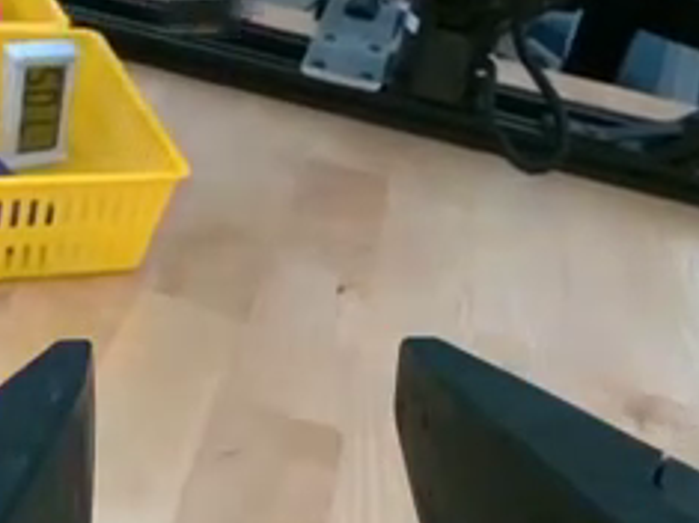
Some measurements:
**Give me the range from the camera to the point at <200, 268>. (Unit: inches) Digits only.**
16.8

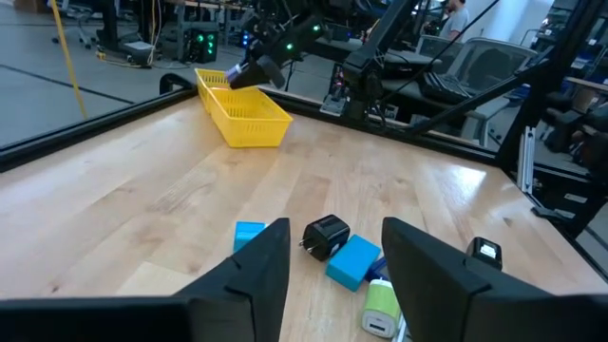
**Give me the range from the camera to the point at <182, 253>. (Unit: inches) Digits only.**
11.5

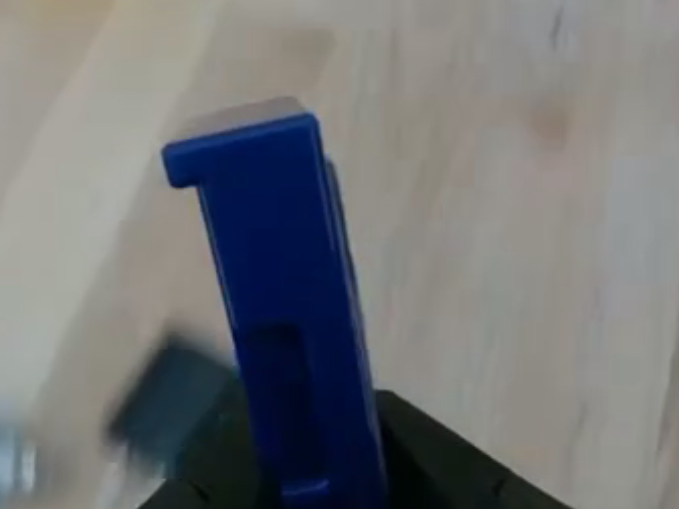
**Give me the range from the camera to the point at <677, 495>. (Unit: inches) Digits only.**
7.9

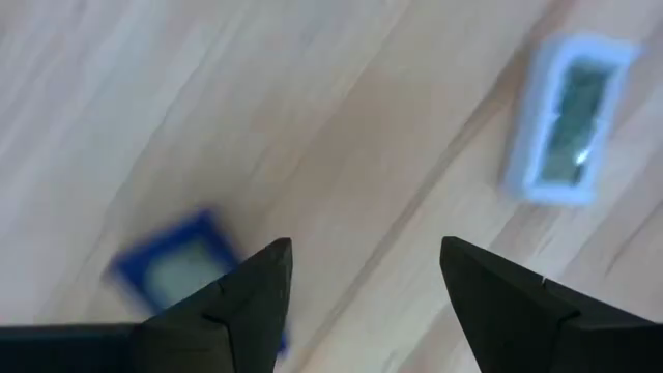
**Give me the range from the camera to the point at <200, 249>. (Unit: inches) Digits only.**
5.1

